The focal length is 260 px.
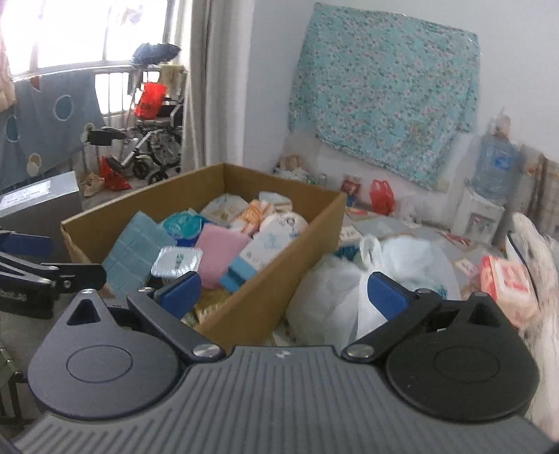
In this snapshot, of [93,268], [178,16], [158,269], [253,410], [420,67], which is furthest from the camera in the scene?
[178,16]

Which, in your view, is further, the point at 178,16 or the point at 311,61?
the point at 178,16

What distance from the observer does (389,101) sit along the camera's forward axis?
1.61m

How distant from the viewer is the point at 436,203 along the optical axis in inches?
65.98

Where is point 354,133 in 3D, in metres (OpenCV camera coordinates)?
(0.527, -0.578, 1.809)

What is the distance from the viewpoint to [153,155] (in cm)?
183.0

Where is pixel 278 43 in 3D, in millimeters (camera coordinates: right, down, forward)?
(-23, -1179, 1554)

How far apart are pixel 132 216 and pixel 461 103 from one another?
189.9 centimetres

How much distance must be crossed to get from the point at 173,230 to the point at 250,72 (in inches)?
54.11

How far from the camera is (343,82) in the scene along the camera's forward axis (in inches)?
67.48

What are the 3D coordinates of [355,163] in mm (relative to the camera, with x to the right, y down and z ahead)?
(555, -364, 1899)

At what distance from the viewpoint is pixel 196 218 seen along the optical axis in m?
0.47

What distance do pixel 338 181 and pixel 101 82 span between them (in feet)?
7.67

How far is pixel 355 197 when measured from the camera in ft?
6.51

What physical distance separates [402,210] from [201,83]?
1.65m

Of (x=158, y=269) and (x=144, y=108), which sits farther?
(x=144, y=108)

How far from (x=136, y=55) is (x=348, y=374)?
8.002 ft

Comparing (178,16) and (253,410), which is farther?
(178,16)

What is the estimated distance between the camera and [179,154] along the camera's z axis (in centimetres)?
194.6

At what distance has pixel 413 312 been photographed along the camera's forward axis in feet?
0.24

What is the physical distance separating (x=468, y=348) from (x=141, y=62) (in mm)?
2465

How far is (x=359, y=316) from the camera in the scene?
0.24 meters

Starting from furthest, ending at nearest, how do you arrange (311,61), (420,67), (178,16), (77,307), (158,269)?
(178,16) > (311,61) > (420,67) > (158,269) > (77,307)
